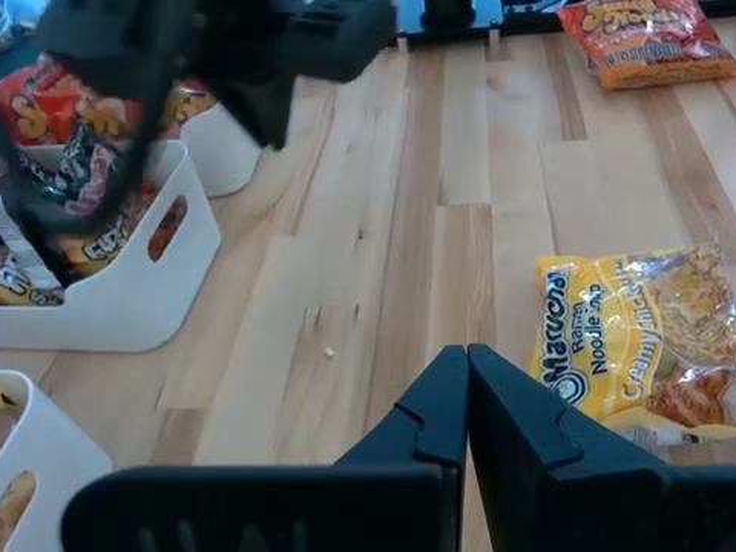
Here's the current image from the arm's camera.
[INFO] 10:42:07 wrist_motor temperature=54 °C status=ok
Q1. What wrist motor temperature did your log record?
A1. The log recorded a wrist motor temperature of 54 °C.

Q2. Does the gap between the lens and the spot at x=13, y=299 exceed 72 cm? Format: JSON
A2. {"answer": false}

Q3. How far into the scene is the spot at x=410, y=59, counting from the camera in cm? Format: JSON
A3. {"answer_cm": 56.9}

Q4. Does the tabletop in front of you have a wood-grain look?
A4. Yes, it does.

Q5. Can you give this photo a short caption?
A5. Sorting snack and noodle packets

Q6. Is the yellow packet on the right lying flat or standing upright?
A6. It is lying flat on the table.

Q7. What's the distance to the bins at pixel x=152, y=269 from the camera position in cm? Format: JSON
A7. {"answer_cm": 32.8}

Q8. What's the range from the camera to the spot at x=667, y=404 in cm? Format: JSON
A8. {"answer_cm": 21.4}

